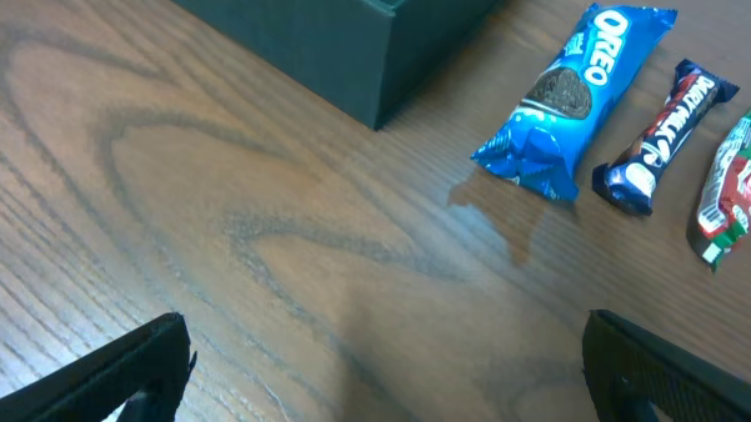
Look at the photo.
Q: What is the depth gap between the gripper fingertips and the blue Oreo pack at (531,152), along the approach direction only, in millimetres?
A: Approximately 124 millimetres.
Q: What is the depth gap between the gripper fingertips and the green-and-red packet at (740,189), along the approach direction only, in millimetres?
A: Approximately 122 millimetres.
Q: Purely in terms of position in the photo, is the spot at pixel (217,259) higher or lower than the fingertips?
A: Higher.
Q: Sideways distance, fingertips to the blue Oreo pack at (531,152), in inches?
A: 3 inches to the right.
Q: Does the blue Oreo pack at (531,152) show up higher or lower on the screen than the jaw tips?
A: Higher.
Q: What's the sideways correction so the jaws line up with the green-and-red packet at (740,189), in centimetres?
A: 19 centimetres to the right.
